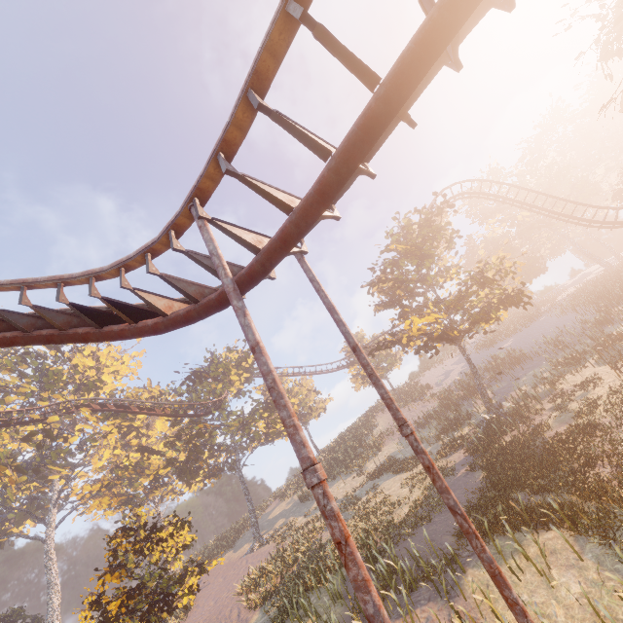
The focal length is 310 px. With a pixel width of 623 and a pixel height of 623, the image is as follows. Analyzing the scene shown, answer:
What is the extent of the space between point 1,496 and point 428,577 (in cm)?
3925

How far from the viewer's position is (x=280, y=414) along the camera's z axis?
307 cm

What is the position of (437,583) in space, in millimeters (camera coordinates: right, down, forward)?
(4246, 9164, 10492)

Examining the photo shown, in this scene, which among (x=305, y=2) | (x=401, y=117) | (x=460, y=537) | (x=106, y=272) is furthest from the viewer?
(x=460, y=537)

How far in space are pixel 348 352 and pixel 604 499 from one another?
133ft

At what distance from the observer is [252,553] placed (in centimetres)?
2816

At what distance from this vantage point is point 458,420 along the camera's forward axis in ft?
87.7

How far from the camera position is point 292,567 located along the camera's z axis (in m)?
18.7

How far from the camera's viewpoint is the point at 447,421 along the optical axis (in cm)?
2661

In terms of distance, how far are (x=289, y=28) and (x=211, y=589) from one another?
113ft

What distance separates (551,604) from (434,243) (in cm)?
1965

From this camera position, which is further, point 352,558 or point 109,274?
point 109,274

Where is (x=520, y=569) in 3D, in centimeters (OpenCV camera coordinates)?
(620, 767, 925)

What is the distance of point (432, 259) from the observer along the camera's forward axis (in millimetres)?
21625

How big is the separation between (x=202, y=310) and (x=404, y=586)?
11.8 meters

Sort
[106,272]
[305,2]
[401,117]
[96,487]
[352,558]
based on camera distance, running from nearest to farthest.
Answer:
[352,558] < [305,2] < [401,117] < [106,272] < [96,487]

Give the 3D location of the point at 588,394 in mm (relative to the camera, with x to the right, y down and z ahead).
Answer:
(15545, 4672, 17484)

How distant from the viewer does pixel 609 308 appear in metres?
26.3

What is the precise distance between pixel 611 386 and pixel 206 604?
96.4 ft

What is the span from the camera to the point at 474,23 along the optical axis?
413cm

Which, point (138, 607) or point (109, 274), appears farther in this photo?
point (138, 607)

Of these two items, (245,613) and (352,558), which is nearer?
(352,558)

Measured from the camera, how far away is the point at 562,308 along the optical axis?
3866 cm
